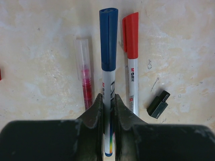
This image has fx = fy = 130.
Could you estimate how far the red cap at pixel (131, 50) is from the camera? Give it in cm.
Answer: Its depth is about 12.8 cm.
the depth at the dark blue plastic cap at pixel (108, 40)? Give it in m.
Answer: Maybe 0.083 m.
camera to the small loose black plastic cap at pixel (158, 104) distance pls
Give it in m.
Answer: 0.150 m, roughly.
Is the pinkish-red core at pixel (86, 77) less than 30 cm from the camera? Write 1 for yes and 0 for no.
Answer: 1
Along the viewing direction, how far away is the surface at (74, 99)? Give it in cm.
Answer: I'd say 15.7 cm.
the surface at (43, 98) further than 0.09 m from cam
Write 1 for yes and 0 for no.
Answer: 1
